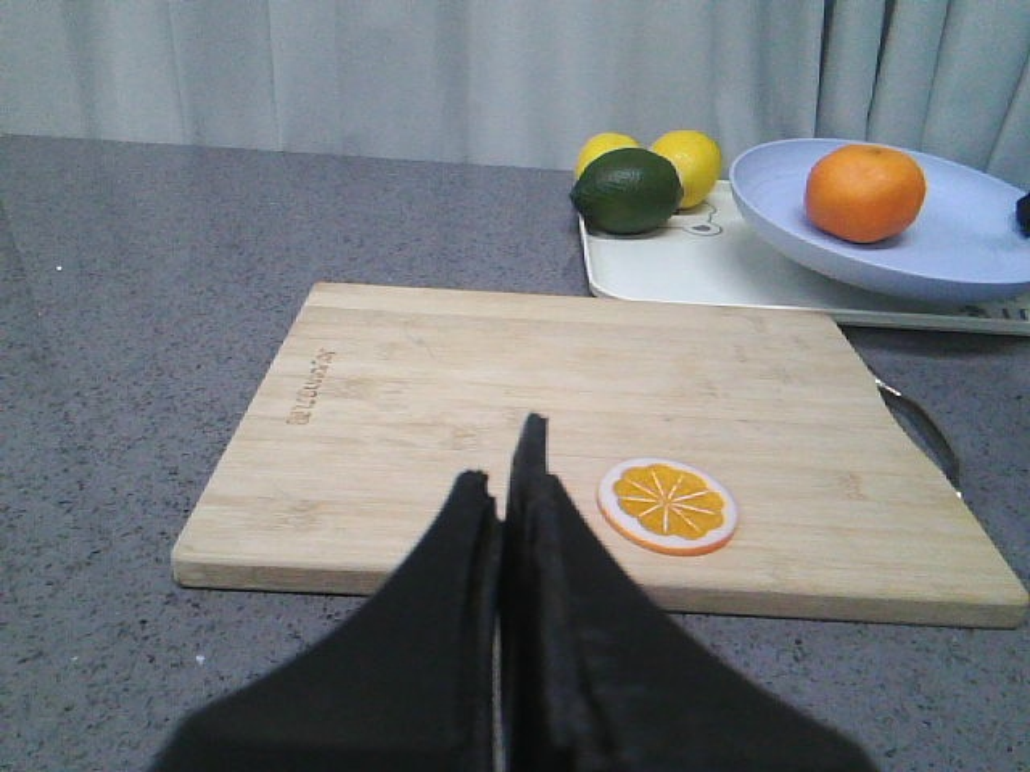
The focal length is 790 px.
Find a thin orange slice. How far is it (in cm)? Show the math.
Position in the image: (660, 502)
Opposite edges: (599, 484), (734, 528)
Span in pixels = sqrt((734 - 599)^2 + (528 - 484)^2) = 142 px
True span ≈ 5.7 cm
Distance from the camera = focal length * true span / span in pixels = 790 * 5.7 / 142 = 31.7 cm
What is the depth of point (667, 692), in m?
0.066
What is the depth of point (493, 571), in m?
0.107
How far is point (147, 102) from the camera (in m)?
0.760
